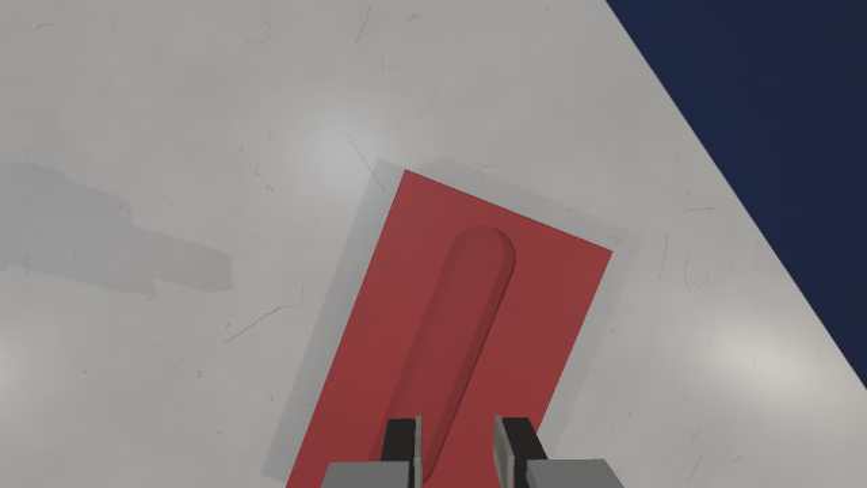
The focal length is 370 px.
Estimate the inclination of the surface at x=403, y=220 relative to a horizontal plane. 0°.
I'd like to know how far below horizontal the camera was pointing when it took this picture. 84°.
